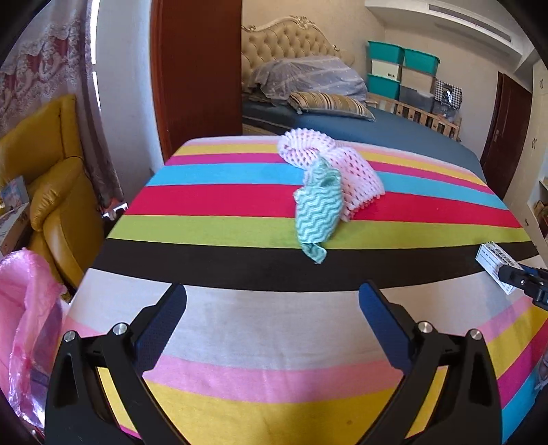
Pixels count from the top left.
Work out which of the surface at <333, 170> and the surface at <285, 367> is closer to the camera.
The surface at <285, 367>.
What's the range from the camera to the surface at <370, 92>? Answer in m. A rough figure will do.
Roughly 2.71m.
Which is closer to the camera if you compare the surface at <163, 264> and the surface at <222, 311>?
The surface at <222, 311>.
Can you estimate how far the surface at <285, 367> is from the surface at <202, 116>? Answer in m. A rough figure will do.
Roughly 0.63m.
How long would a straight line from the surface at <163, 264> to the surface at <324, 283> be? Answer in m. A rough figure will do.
Roughly 0.14m.
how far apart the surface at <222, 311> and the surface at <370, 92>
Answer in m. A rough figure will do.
Roughly 3.77m.
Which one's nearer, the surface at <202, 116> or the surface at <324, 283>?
The surface at <324, 283>.
